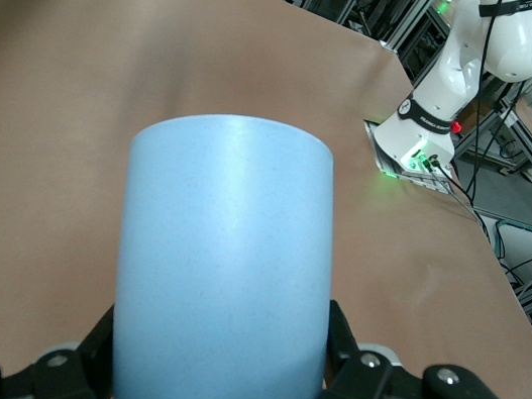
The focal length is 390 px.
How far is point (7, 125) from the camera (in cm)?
60.8
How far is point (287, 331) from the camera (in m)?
0.113
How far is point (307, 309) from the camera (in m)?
0.119
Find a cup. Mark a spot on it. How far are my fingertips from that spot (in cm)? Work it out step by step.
Where the fingertips would meet: at (227, 314), depth ~ 16.4 cm
Cup: at (224, 263), depth ~ 11.0 cm
Ahead = object depth - fingertip depth = 11.0 - 16.4 = -5.4 cm
Right of the fingertips ~ 0.3 cm
Down from the fingertips ~ -3.5 cm
Total distance = sqrt(ahead**2 + right**2 + down**2) = sqrt((-5.4)**2 + 0.3**2 + (-3.5)**2) = 6.4 cm
